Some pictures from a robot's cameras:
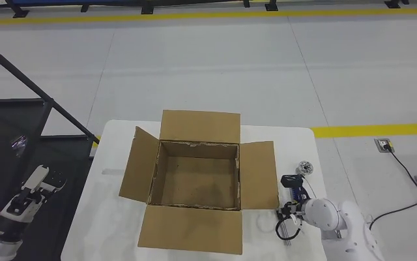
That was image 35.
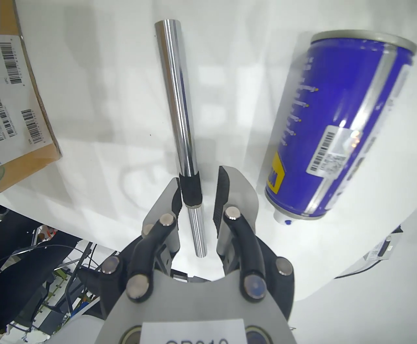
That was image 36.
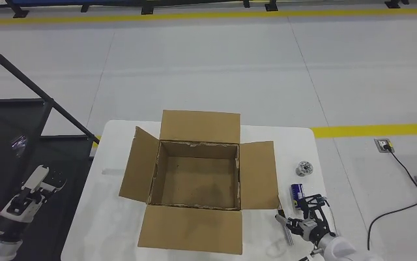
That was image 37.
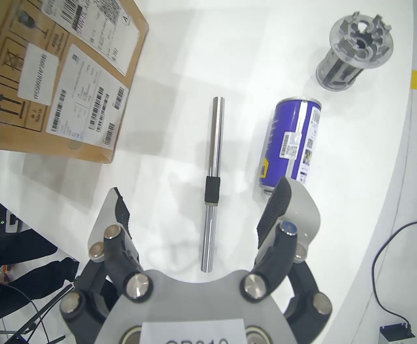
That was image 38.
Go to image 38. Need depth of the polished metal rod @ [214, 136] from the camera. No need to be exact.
0.21 m
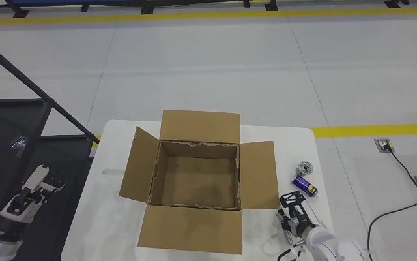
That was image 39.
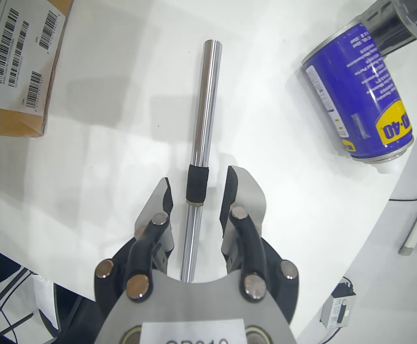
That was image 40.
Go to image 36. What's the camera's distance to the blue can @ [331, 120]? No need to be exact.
0.07 m
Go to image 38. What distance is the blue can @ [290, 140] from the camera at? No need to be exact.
0.15 m
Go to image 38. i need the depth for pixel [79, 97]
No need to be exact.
0.18 m
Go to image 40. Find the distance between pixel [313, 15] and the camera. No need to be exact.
0.12 m
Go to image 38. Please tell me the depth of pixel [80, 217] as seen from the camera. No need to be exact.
0.27 m
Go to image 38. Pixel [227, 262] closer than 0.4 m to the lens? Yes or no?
yes
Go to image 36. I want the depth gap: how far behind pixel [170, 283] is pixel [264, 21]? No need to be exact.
0.02 m
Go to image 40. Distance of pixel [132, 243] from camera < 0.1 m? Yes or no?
yes
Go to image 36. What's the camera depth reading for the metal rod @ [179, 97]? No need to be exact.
0.11 m
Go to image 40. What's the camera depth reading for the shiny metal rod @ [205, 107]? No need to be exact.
0.13 m
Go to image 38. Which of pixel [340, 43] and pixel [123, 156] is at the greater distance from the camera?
pixel [123, 156]
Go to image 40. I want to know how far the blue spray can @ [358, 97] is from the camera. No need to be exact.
0.10 m
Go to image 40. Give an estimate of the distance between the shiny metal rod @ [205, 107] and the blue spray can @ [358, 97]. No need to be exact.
0.11 m
